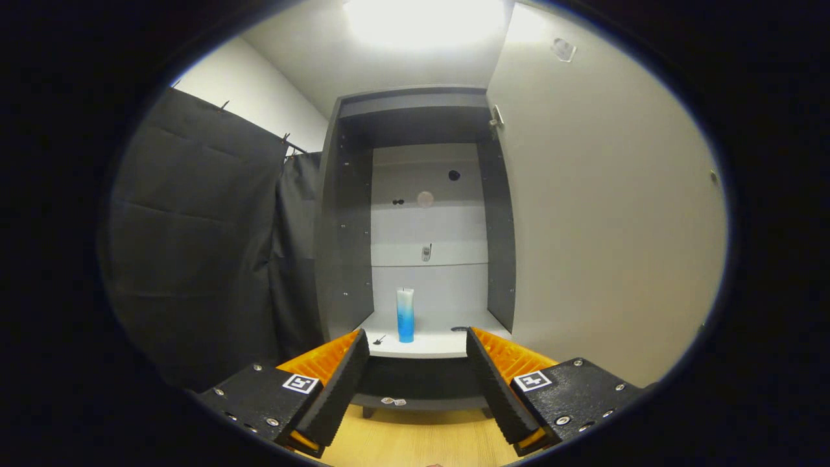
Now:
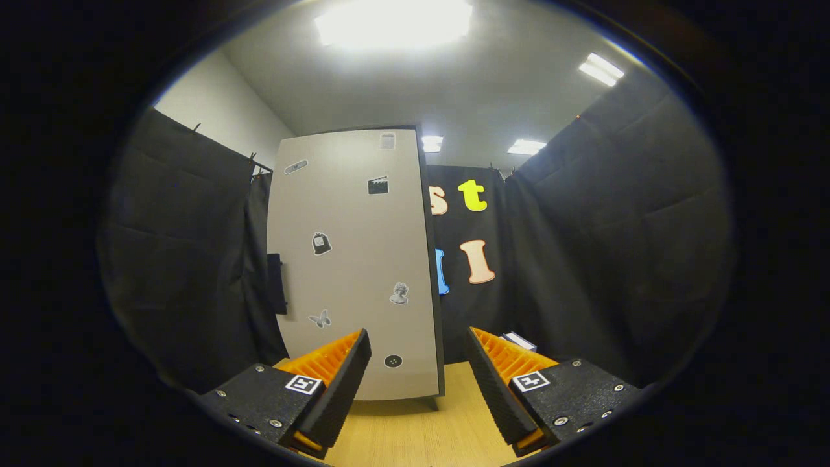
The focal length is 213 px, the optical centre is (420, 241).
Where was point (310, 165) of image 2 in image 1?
moved
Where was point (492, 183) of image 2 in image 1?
hidden
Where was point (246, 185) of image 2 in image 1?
[279, 165]
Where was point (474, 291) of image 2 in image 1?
hidden
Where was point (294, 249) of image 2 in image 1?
moved
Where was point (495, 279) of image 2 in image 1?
hidden
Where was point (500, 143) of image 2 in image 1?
hidden
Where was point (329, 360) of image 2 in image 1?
on the gripper
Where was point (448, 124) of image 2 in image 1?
hidden
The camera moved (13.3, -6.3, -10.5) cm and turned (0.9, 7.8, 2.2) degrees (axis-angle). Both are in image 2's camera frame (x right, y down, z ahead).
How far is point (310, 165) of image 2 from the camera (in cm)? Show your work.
Match in image 1: it moved, so can't triangulate
Estimated depth ≈ 36.0 cm
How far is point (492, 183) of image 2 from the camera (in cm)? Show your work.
Match in image 1: hidden, so can't triangulate
Estimated depth ≈ 140.4 cm
